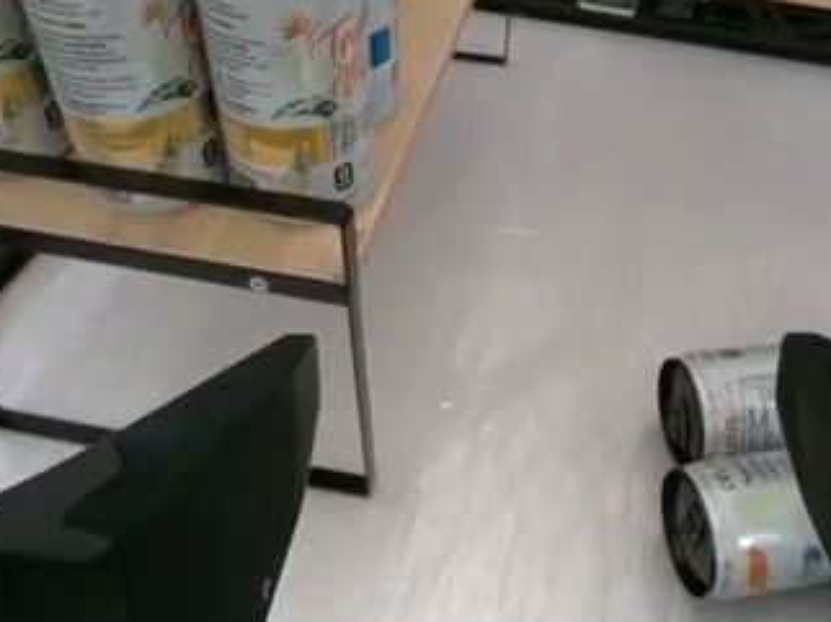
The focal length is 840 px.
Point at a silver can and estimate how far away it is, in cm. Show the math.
Position in the image: (747, 551)
Edge pixels: (731, 458), (756, 595)
Size in pixels = sqrt((756 - 731)**2 + (595 - 458)**2) = 139 px
Real size ~ 5.5 cm
Depth = focal length * real size / size in pixels = 840 * 5.5 / 139 = 33.2 cm
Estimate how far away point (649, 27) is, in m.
0.727
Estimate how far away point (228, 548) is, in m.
0.078
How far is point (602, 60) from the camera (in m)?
0.704
